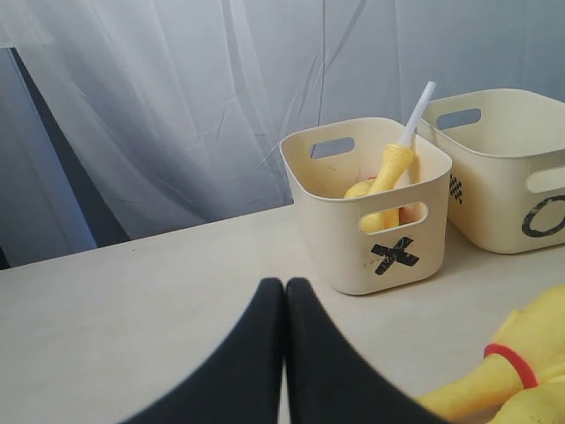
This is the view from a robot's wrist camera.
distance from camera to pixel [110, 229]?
41.8 in

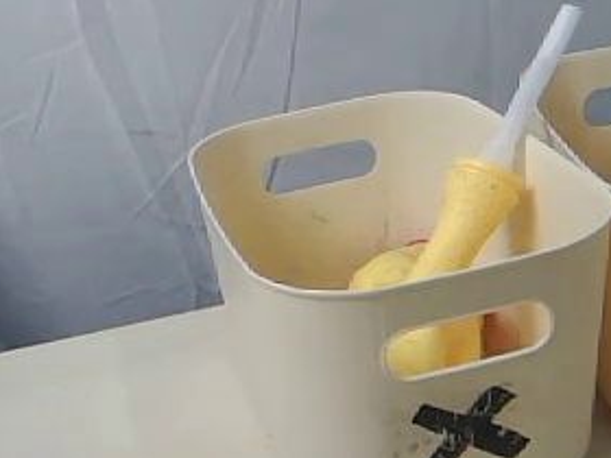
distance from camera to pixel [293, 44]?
33.9 in

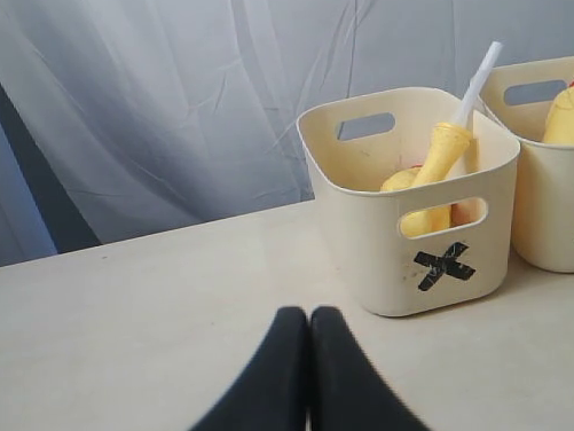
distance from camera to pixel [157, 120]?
35.7 in

